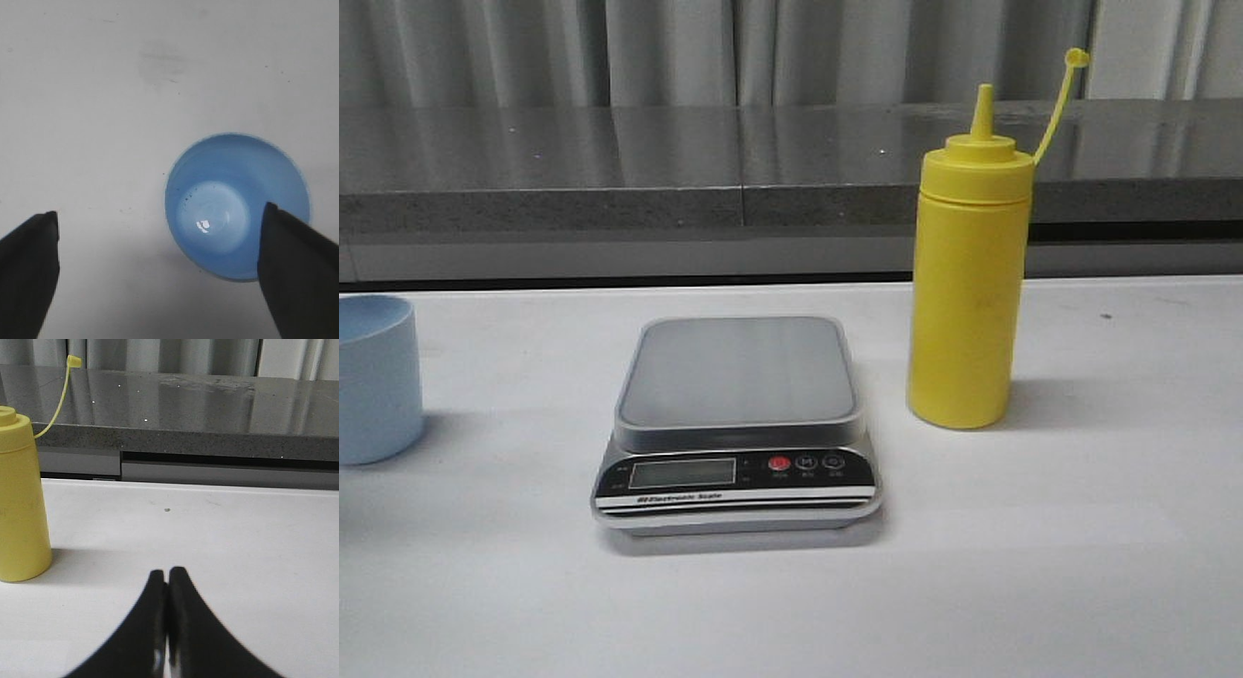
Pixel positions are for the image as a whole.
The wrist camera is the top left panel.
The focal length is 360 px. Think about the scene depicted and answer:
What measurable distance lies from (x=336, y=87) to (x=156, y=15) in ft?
0.518

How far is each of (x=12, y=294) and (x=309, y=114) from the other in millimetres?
260

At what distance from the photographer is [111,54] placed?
29.3cm

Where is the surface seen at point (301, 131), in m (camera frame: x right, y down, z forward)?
(0.102, -0.029, 0.285)

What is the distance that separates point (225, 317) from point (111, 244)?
9.1cm

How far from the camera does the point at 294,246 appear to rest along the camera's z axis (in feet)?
0.318

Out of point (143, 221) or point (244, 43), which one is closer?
point (143, 221)

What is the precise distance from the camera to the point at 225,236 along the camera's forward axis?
10.47 inches

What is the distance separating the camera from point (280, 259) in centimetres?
10.4

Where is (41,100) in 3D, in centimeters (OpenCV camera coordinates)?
(-10.1, -5.5, 28.2)

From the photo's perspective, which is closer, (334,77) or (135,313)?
(135,313)

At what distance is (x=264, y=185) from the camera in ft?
0.768

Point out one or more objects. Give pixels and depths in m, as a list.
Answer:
- cup (237, 205): 0.269 m

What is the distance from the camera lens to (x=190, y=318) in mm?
253

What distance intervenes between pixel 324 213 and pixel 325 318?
20.5 cm

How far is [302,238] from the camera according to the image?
0.309 ft

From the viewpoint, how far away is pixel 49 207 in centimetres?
26.4

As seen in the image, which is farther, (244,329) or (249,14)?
(249,14)
